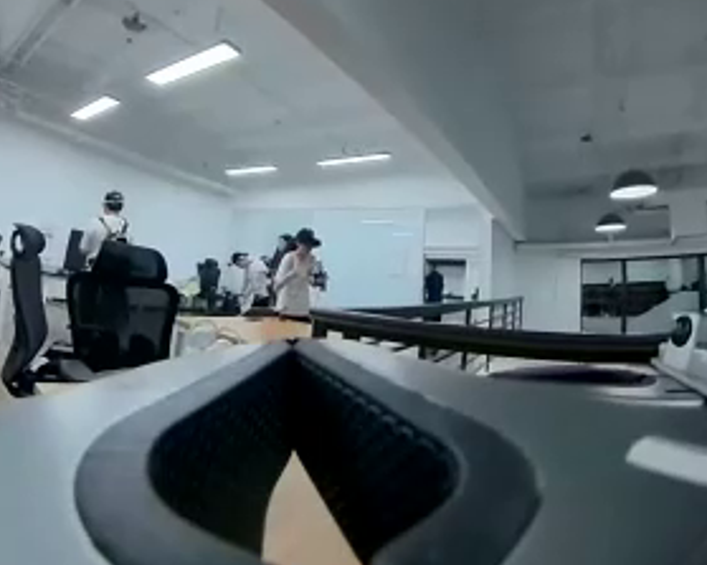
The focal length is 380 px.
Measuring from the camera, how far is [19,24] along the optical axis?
8.262 feet

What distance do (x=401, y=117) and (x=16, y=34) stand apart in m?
4.549

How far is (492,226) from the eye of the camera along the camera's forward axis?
5.449 meters

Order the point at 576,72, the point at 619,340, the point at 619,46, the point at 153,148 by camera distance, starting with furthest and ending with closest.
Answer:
the point at 153,148 → the point at 576,72 → the point at 619,46 → the point at 619,340

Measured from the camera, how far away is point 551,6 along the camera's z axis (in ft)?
8.502

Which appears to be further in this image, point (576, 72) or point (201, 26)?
point (576, 72)

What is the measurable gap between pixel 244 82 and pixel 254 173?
186.3 cm

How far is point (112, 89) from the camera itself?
442.6 centimetres

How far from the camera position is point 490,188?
3.869 m

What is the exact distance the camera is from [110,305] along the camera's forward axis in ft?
4.621

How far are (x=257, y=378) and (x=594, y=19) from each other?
13.517 ft

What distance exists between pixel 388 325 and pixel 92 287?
44.87 inches

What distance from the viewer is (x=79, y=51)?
3377 millimetres

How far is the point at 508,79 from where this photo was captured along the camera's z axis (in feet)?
12.578

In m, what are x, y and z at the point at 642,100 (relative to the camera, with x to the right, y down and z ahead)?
(3.495, -1.832, 3.706)

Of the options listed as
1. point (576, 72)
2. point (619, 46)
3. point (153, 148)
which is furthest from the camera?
point (153, 148)

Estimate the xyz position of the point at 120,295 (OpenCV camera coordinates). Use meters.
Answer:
(-0.954, 0.102, 1.452)

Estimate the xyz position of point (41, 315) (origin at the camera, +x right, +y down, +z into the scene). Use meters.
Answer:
(-1.576, 0.282, 1.658)

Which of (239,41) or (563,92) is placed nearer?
(239,41)

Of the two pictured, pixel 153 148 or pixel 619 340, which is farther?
pixel 153 148

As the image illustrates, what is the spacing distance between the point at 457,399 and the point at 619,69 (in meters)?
4.884

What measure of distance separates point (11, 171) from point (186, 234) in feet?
9.574

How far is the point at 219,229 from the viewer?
642.4 cm
